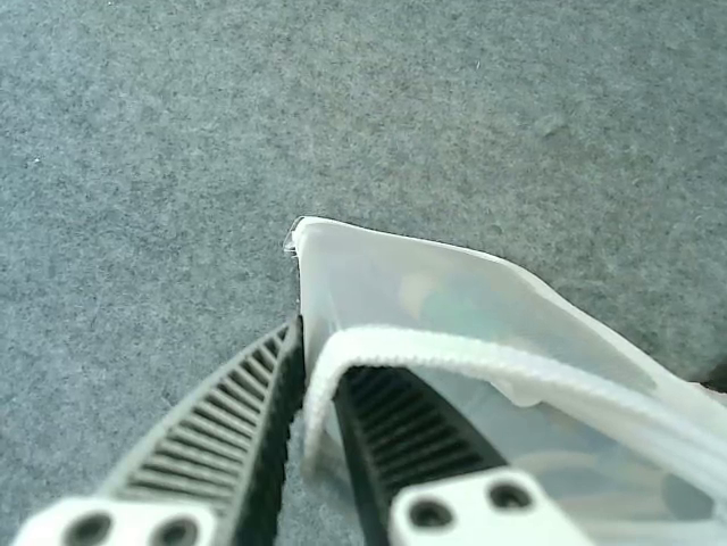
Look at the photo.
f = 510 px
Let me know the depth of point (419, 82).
29.5 centimeters
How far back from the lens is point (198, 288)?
26.3 centimeters
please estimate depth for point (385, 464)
9.2 centimeters
